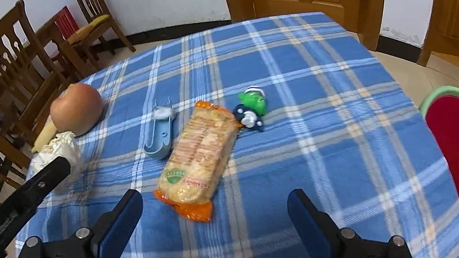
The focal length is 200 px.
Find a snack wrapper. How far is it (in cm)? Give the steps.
Location: (200, 151)
Opposite edges: (172, 151), (224, 170)
Size in pixels = √((224 - 172)² + (170 - 151)²) = 55 px
Real size ≈ 4.3 cm
Distance = focal length × real size / size in pixels = 200 × 4.3 / 55 = 15.6 cm
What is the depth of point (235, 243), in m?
0.124
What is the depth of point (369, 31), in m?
0.822
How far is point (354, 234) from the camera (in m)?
0.063
